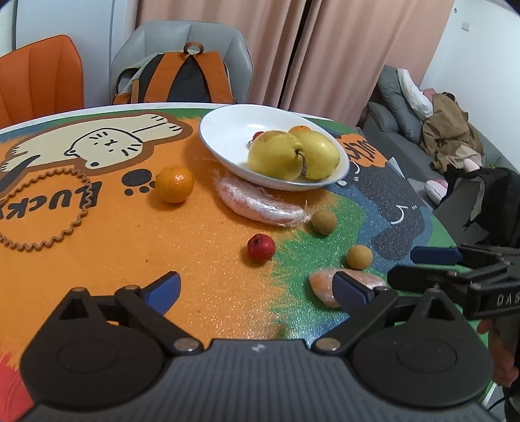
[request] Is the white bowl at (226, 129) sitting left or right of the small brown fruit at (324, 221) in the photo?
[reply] Left
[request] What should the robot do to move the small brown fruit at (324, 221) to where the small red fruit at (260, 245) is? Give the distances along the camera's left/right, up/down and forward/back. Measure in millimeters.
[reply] 68 millimeters to the left / 19 millimeters down / 43 millimeters back
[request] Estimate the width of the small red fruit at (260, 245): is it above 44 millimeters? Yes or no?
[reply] No
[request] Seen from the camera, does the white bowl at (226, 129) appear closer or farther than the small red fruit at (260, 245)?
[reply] Farther
